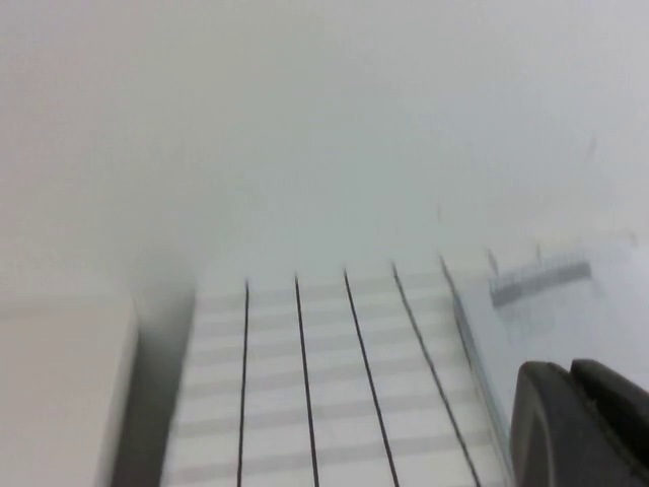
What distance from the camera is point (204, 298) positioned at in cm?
62.6

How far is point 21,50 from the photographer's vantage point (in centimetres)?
50.2

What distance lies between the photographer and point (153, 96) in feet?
1.749

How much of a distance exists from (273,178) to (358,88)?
117mm

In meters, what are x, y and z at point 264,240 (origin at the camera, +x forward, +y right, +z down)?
(0.622, -0.063, -0.005)

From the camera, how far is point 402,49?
0.534 m

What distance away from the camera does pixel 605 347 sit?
49.2cm

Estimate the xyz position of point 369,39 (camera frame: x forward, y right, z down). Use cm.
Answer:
(52.7, 3.8, -17.9)

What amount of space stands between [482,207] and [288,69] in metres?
0.247

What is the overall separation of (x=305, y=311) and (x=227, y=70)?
0.233 m

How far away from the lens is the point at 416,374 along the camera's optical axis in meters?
0.488

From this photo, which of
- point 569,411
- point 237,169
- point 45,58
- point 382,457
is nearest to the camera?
point 569,411

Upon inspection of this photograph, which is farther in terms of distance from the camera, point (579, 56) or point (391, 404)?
point (579, 56)

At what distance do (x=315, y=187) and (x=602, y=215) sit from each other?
310 mm

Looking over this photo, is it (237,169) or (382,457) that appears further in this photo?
(237,169)

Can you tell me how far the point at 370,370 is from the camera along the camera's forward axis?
1.631 ft

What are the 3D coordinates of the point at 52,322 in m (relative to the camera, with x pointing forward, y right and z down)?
(0.609, -0.272, 0.076)

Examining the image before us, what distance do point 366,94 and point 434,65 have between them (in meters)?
0.065

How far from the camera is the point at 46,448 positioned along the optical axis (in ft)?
1.468

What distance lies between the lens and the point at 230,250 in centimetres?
62.2

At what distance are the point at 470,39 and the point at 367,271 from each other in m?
0.249

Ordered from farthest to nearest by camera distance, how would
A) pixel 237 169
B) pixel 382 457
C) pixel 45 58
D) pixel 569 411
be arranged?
pixel 237 169 > pixel 45 58 > pixel 382 457 > pixel 569 411

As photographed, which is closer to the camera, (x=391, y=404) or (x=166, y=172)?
(x=391, y=404)
